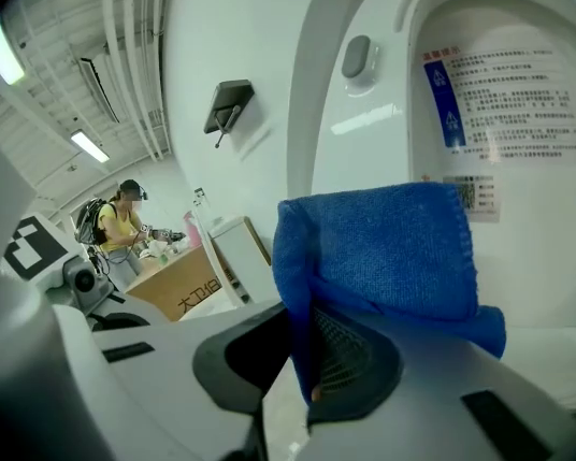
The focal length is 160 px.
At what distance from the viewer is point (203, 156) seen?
44.89 inches

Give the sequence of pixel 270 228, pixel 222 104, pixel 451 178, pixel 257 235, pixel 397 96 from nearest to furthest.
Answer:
pixel 397 96 < pixel 451 178 < pixel 222 104 < pixel 270 228 < pixel 257 235

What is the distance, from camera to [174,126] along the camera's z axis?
1748 millimetres

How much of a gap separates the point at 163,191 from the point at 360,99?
4493 millimetres

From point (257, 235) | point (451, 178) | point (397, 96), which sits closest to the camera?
point (397, 96)

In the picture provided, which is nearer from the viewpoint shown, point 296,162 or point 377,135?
point 377,135

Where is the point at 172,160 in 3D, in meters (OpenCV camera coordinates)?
(-2.810, -1.622, 3.327)

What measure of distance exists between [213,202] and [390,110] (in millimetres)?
1877

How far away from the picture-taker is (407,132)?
0.229 ft

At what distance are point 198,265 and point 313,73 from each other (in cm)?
94.1

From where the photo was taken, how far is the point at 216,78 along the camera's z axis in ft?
1.579

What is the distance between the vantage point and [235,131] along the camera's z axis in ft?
1.869

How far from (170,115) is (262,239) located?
2348 millimetres

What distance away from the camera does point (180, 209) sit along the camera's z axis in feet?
11.556

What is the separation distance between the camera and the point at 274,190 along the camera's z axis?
1.877ft

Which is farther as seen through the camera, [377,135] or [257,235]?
[257,235]

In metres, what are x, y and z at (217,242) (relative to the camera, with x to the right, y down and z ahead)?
(-0.233, 0.040, 0.524)

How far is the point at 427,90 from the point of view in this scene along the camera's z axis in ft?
0.263

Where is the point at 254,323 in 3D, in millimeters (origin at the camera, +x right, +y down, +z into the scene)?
(-17, 46, 75)

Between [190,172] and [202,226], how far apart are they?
215.2 cm

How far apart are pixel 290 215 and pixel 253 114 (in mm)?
495

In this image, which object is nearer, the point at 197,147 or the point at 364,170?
the point at 364,170

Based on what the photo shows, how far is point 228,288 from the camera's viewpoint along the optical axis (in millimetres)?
558
